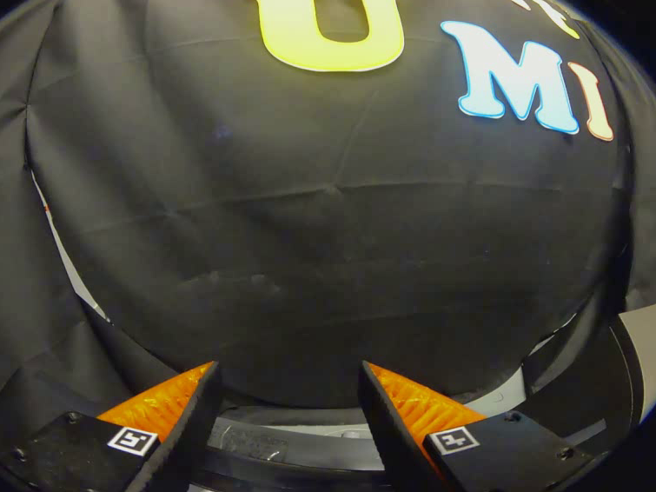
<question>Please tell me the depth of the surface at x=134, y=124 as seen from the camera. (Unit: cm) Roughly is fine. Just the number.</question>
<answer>39</answer>
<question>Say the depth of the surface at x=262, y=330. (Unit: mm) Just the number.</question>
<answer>688</answer>
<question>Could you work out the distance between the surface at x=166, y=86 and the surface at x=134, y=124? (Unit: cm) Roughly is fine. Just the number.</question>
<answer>10</answer>
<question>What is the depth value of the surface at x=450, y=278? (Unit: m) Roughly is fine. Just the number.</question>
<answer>0.69</answer>
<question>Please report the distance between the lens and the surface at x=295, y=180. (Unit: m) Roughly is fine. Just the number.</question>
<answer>0.55</answer>
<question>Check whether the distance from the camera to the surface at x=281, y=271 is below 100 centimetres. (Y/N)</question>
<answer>Y.</answer>
